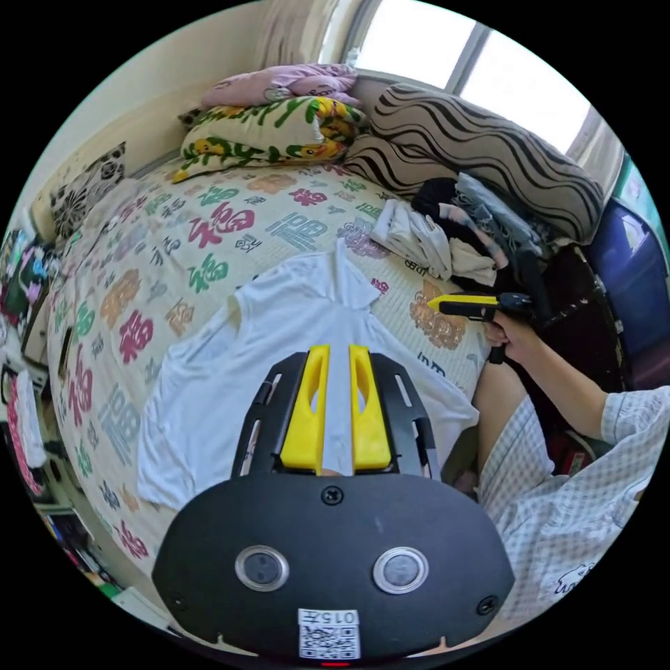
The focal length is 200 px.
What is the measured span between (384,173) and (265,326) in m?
0.882

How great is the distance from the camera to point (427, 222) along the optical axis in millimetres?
495

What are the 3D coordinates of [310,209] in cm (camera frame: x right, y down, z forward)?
(-9.4, -45.9, 57.8)

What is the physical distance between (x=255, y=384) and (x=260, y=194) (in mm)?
695

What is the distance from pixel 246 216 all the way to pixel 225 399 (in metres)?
0.557

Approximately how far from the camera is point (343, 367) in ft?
1.303

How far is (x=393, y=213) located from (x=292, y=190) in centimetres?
39.7

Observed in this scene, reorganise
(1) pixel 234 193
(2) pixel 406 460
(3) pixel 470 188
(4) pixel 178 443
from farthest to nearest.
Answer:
(1) pixel 234 193, (3) pixel 470 188, (4) pixel 178 443, (2) pixel 406 460

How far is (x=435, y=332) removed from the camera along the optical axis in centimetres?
47.2

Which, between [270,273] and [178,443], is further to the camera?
[270,273]

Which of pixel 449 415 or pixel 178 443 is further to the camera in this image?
pixel 449 415

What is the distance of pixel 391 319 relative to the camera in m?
0.461

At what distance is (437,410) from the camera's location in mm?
398

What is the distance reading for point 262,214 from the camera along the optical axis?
1.745 feet

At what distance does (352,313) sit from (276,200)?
52.6cm

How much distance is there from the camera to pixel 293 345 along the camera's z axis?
1.298ft

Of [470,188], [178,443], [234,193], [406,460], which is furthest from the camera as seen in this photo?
[234,193]

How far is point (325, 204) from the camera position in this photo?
0.604 metres

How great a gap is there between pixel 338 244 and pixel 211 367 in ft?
1.495

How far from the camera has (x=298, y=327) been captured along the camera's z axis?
1.351 feet

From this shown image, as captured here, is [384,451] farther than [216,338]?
No

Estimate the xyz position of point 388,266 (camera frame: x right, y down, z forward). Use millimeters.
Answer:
(142, -217, 524)

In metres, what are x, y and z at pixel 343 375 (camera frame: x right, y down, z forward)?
(0.009, 0.065, 0.390)
